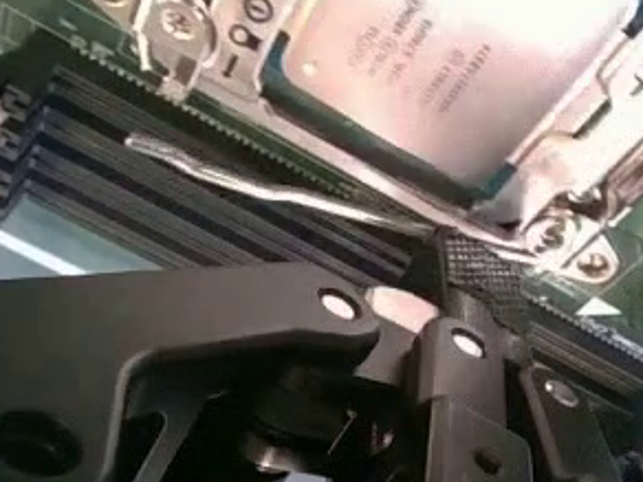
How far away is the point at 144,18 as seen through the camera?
0.142 m

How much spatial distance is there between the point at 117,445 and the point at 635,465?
0.231 feet

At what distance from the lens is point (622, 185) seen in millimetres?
139

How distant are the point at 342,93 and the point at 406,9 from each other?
1.8 cm

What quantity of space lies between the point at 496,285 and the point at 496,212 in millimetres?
13

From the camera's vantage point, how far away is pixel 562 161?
0.449ft

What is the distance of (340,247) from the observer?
169mm

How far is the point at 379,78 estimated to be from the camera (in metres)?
0.134

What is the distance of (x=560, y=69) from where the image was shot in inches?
4.91

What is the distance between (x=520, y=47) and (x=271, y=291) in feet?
0.166

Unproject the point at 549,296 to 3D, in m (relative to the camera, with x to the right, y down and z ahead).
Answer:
(0.045, 0.011, 0.167)

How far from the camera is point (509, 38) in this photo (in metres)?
0.123

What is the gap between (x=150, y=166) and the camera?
0.545ft

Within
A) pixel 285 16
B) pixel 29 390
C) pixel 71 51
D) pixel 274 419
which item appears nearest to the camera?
pixel 29 390

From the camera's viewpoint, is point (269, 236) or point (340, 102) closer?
point (340, 102)

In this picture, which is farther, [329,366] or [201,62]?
[201,62]

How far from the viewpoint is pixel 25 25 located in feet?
0.510

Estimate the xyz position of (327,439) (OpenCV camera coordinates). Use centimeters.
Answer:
(0.1, 2.5, 11.0)

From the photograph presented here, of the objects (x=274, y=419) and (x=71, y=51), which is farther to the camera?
(x=71, y=51)

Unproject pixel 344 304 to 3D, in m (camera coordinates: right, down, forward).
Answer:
(0.003, 0.008, 0.114)

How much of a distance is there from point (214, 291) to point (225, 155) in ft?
0.205

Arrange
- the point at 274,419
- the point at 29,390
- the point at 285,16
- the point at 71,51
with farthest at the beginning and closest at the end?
the point at 71,51
the point at 285,16
the point at 274,419
the point at 29,390
